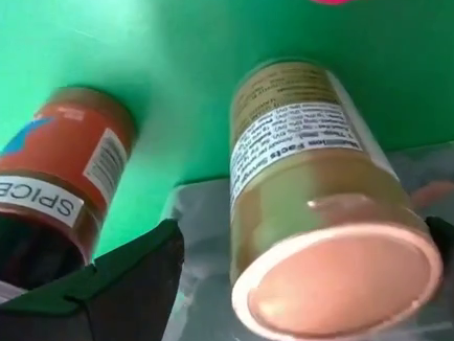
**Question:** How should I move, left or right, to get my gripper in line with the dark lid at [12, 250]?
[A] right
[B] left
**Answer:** B

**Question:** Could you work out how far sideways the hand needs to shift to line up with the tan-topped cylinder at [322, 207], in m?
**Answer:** Right: 0.002 metres.

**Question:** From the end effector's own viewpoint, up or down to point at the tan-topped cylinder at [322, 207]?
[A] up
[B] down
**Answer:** A

